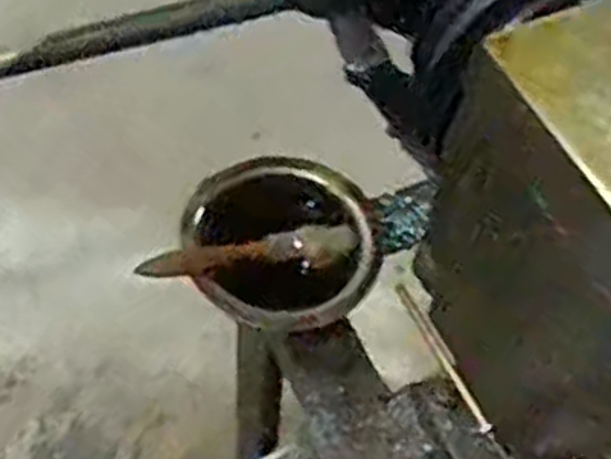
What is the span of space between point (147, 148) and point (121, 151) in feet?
0.156

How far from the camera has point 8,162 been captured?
154.8 centimetres

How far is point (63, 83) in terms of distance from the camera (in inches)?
61.30

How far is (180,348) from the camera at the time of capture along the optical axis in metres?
1.412

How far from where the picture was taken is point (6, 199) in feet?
5.157

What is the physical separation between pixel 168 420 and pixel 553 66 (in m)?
1.065

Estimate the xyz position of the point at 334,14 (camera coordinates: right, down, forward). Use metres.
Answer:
(0.016, -0.121, 0.547)

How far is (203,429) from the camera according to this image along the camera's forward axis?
135.9cm

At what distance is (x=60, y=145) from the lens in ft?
5.276

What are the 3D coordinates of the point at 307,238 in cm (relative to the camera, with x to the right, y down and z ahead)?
(0.0, 0.7, 66.5)

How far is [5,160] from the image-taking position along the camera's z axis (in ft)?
5.060

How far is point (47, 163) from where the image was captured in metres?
1.612

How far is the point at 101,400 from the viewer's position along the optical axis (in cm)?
139.1

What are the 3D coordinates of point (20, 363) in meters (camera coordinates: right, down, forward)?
(-0.426, 0.200, 1.421)
